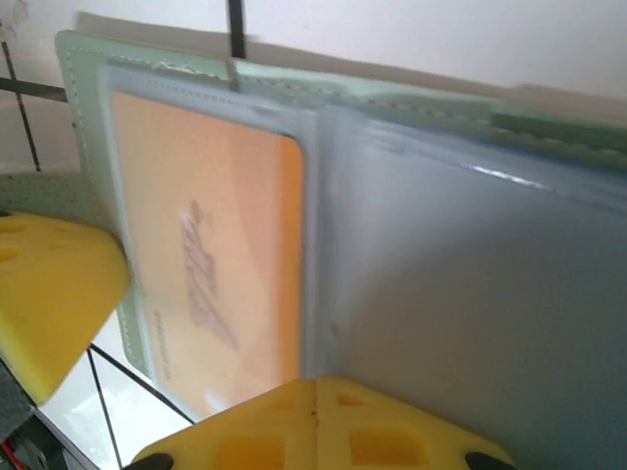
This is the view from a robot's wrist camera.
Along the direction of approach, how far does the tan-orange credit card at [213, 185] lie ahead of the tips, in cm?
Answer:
2
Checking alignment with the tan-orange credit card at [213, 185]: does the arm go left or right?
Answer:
left
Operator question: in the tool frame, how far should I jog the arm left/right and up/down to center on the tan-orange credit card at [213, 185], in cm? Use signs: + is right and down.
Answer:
(-2, -4)
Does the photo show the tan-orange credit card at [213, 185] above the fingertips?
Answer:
yes
